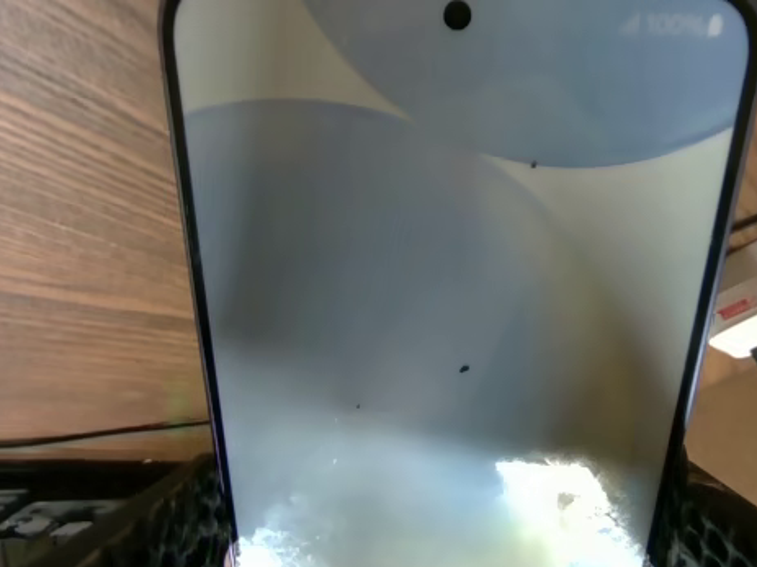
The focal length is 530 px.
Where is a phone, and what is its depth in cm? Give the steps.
Position in the image: (460, 160)
Edges: (193, 293), (713, 293)
Size in pixels = 713 - 193 = 520 px
Physical size ≈ 7.5 cm
Distance = focal length × physical size / size in pixels = 530 × 7.5 / 520 = 7.6 cm
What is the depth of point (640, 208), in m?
0.071
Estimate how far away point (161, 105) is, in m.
0.158
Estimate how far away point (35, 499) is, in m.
0.345
